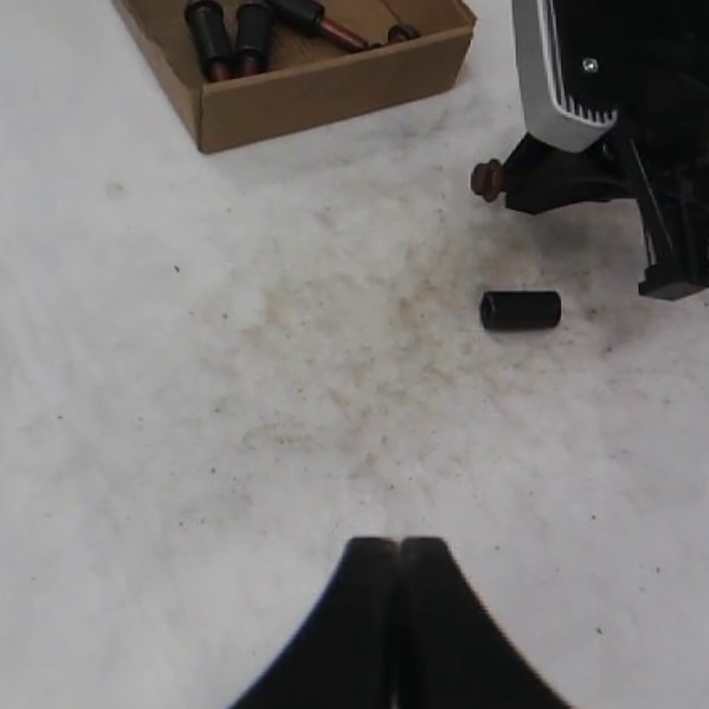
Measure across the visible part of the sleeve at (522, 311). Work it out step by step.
True size ≈ 3.7 cm
Edge pixels: (479, 311), (560, 311)
Apparent size = 560 - 479 = 81 px
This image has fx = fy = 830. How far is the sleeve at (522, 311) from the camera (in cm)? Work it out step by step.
Depth = focal length * true size / apparent size = 830 * 3.7 / 81 = 37.9 cm
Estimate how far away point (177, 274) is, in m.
0.37
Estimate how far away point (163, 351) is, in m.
0.35
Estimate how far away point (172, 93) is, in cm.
41.2
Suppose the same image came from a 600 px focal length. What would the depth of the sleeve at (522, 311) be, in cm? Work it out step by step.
Depth = focal length * true size / apparent size = 600 * 3.7 / 81 = 27.4 cm
